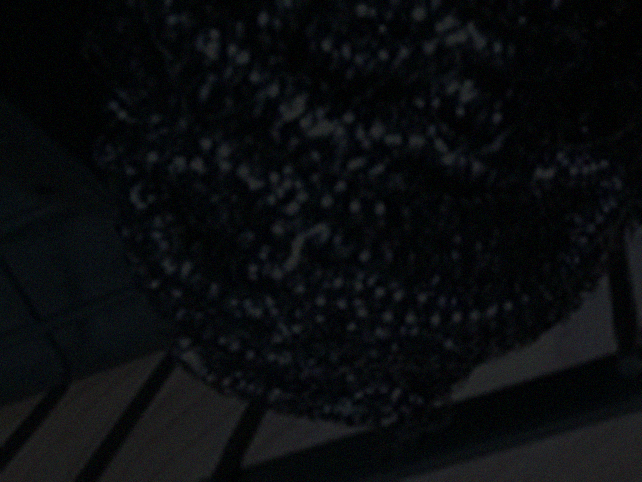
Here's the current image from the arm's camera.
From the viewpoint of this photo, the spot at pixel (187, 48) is 3.0 inches away.
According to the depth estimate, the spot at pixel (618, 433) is 8.5 inches from the camera.
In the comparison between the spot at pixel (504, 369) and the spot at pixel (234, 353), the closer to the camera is the spot at pixel (234, 353).
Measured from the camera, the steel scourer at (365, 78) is 2.8 inches away.
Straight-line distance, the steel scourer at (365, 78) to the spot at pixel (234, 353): 1.1 inches.
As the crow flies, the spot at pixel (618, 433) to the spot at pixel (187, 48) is 6.9 inches.
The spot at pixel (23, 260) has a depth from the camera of 7.6 inches.
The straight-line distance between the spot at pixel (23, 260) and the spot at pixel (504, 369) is 4.2 inches.
